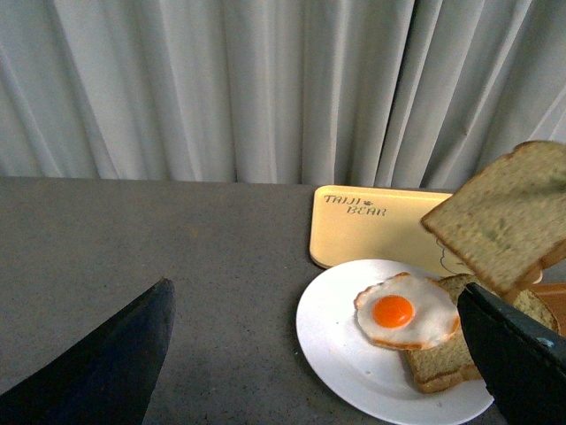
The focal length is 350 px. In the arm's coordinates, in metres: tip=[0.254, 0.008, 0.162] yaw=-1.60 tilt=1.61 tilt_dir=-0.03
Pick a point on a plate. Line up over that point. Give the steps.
Plate: pixel (336, 355)
Where the gripper would land: below the picture
Offset right in the picture: about 0.052 m
Offset up in the picture: about 0.166 m
Picture right, in the arm's axes = (cos(yaw), sin(yaw)) = (cos(-1.60), sin(-1.60)) = (-0.029, -1.000)
Picture up, in the arm's axes = (-sin(yaw), cos(yaw)) = (1.000, -0.029)
Move = offset right * picture right + offset up * picture up = 0.052 * (-0.029, -1.000) + 0.166 * (1.000, -0.029) = (0.164, -0.057) m
New position = tip + move = (0.254, 0.008) + (0.164, -0.057) = (0.418, -0.049) m
Distance to move = sqrt(0.164^2 + (-0.057)^2) = 0.174 m
Lined up before moving (within 0.02 m)? 0.174 >= 0.02, so no
